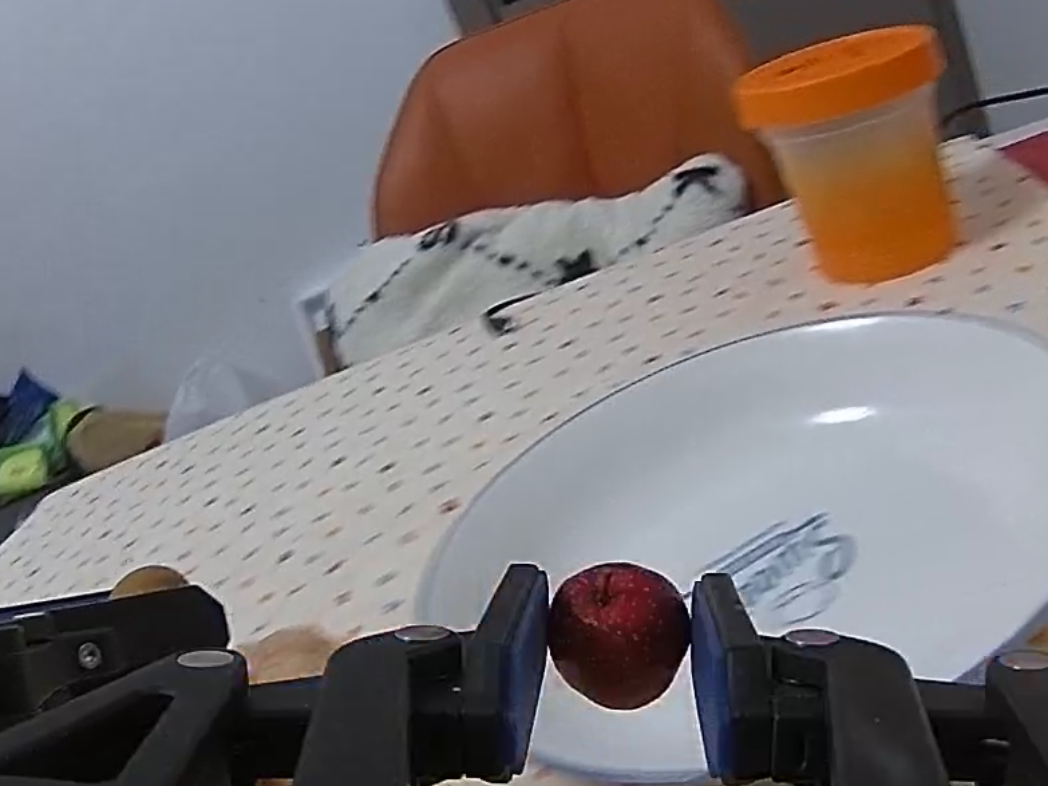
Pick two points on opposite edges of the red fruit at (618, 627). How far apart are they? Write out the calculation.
Physical size ≈ 1.9 cm
Endpoints: (618, 564), (618, 709)
Size in pixels = 709 - 564 = 145 px
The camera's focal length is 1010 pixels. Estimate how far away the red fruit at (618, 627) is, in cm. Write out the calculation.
Depth = focal length · physical size / size in pixels = 1010 · 1.9 / 145 = 13.2 cm
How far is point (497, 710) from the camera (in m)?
0.097
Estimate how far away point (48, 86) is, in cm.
166.1
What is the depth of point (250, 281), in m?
1.834
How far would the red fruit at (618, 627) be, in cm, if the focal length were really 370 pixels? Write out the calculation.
Depth = focal length · physical size / size in pixels = 370 · 1.9 / 145 = 4.8 cm
